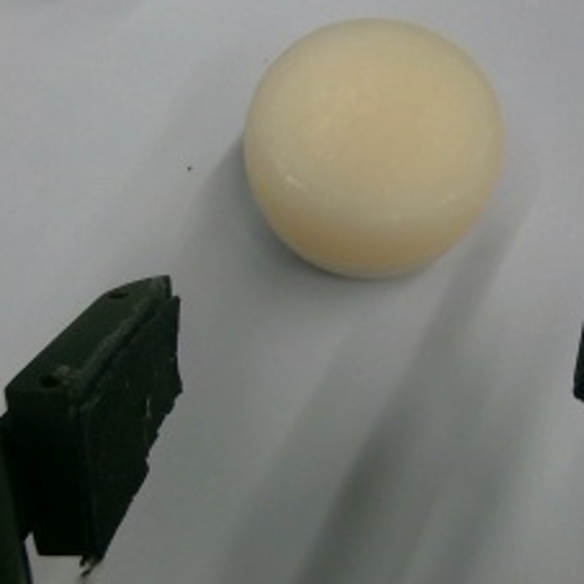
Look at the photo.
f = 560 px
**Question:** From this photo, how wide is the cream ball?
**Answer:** 6.4 cm

